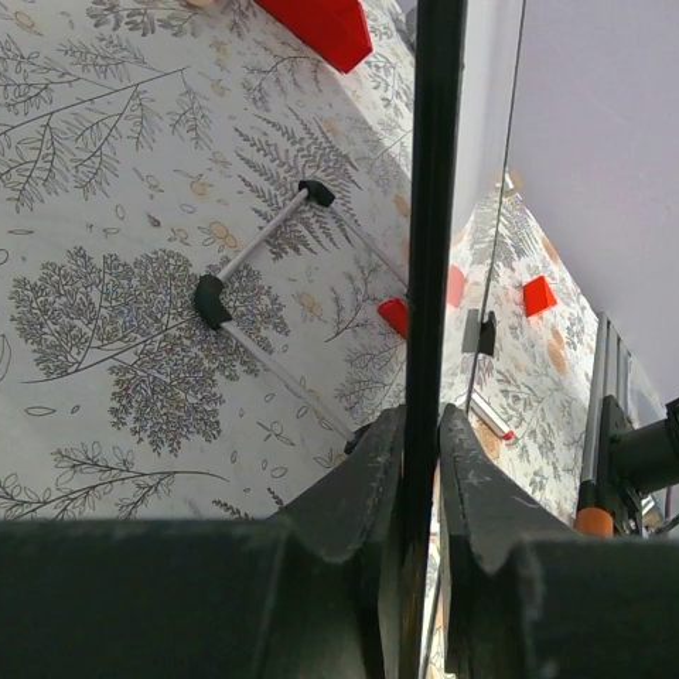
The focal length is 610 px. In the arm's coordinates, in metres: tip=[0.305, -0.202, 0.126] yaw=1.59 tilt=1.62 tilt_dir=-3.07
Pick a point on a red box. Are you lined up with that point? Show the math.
Red box: pixel (343, 45)
Going straight down, the gripper lands at: (154, 559)
Error right in the picture ≈ 0.006 m
Error up in the picture ≈ 0.424 m
Picture right, in the arm's axes = (cos(yaw), sin(yaw)) = (cos(1.59), sin(1.59)) = (-0.019, 1.000)
Picture up, in the arm's axes = (-sin(yaw), cos(yaw)) = (-1.000, -0.019)
Move = error right * picture right + error up * picture up = 0.006 * (-0.019, 1.000) + 0.424 * (-1.000, -0.019) = (-0.424, -0.002) m
New position = tip + move = (0.305, -0.202) + (-0.424, -0.002) = (-0.119, -0.204) m
Length of the move = sqrt((-0.424)^2 + (-0.002)^2) = 0.424 m
Lined up (within 0.02 m)? 0.424 >= 0.02, so no
